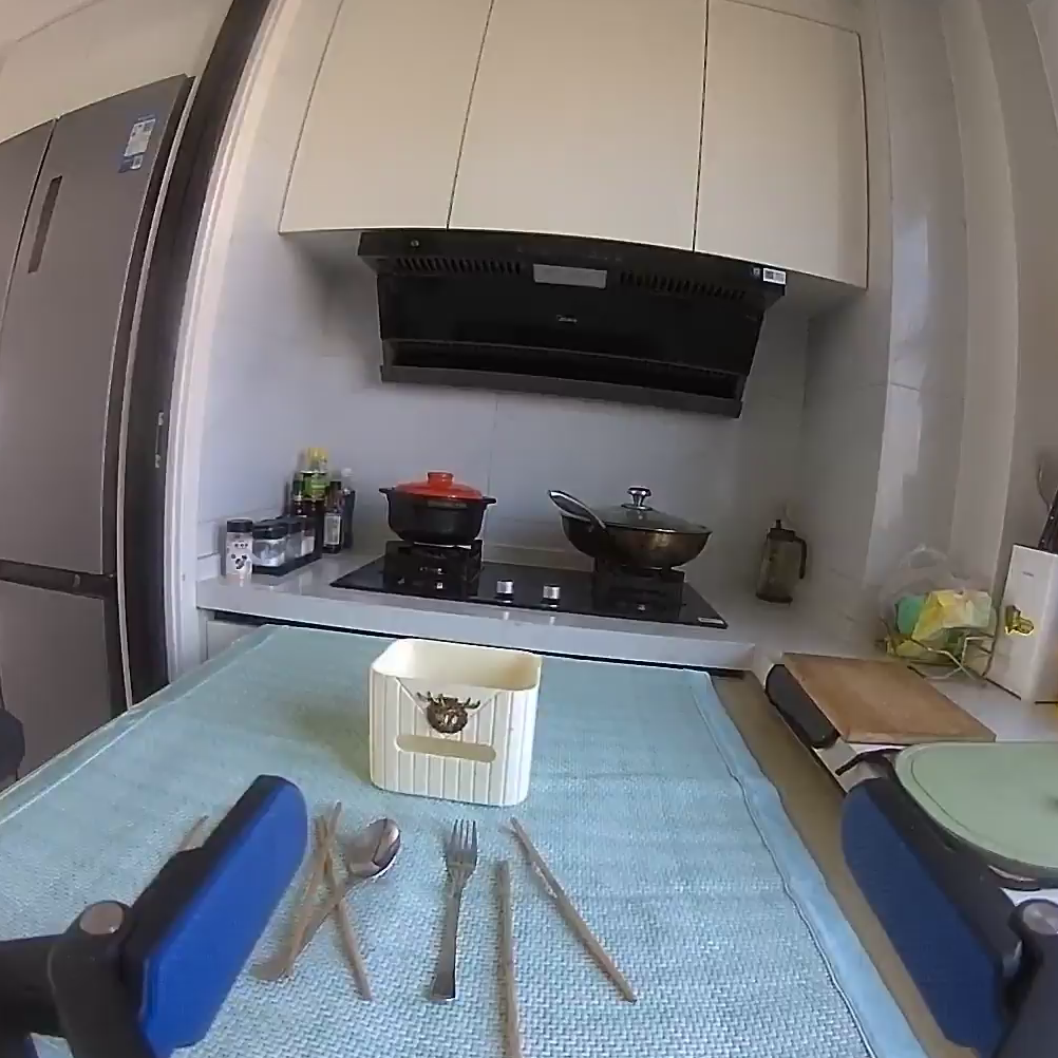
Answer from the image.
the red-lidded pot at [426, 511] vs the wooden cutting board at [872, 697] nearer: the wooden cutting board
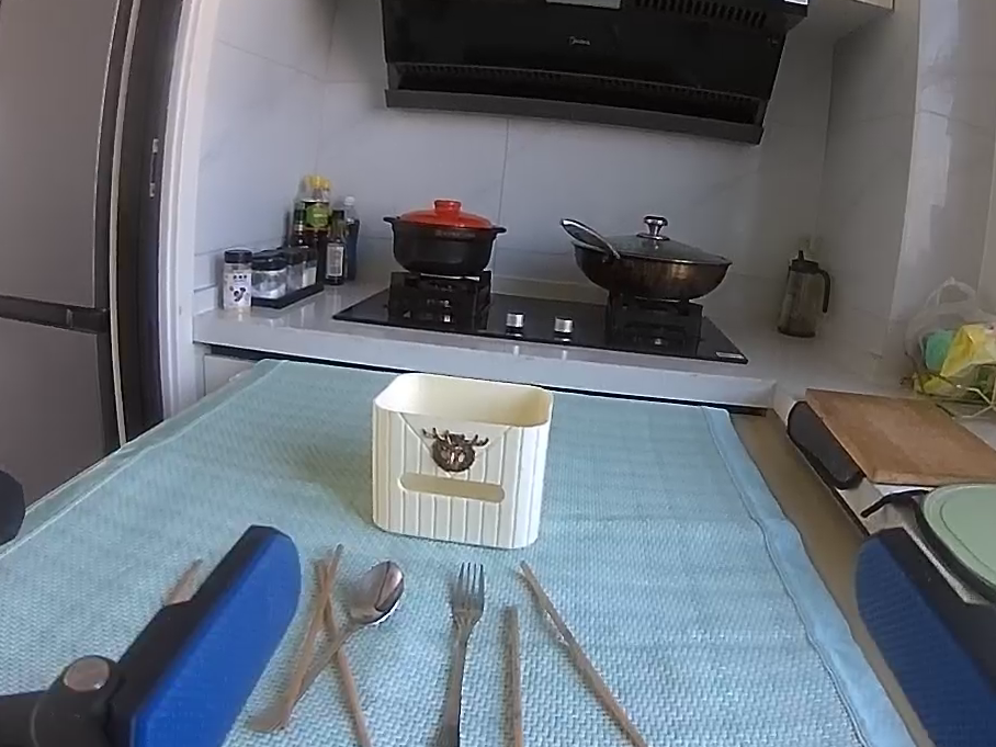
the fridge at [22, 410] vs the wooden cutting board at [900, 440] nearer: the wooden cutting board
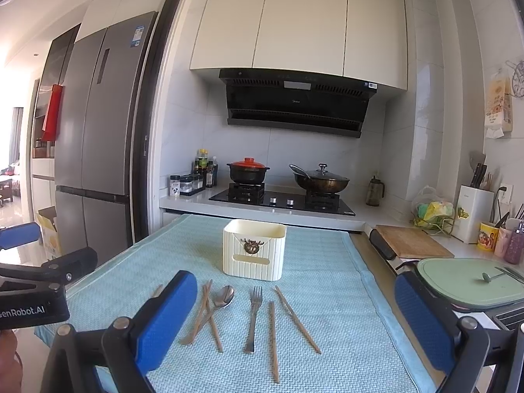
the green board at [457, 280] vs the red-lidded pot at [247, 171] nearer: the green board
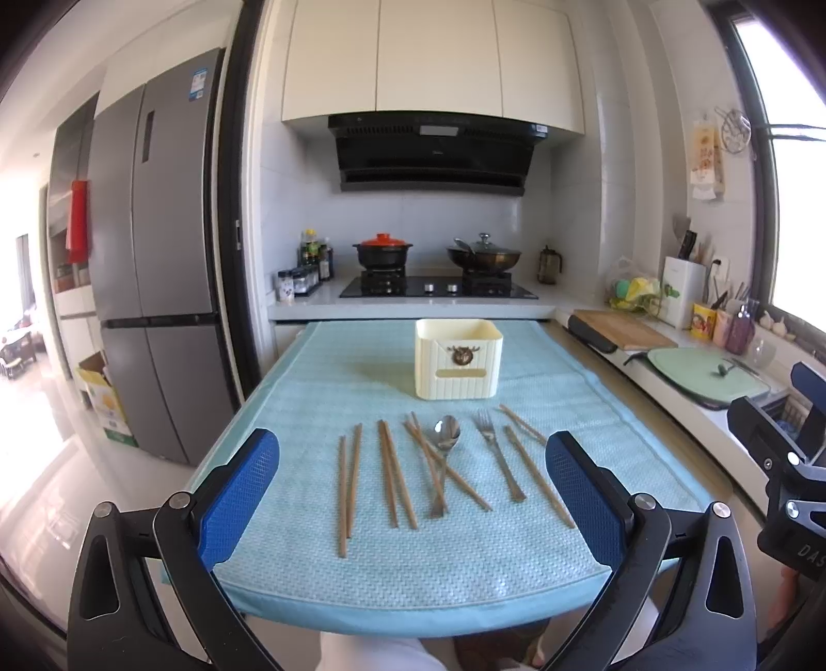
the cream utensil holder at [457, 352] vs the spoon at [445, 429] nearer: the spoon
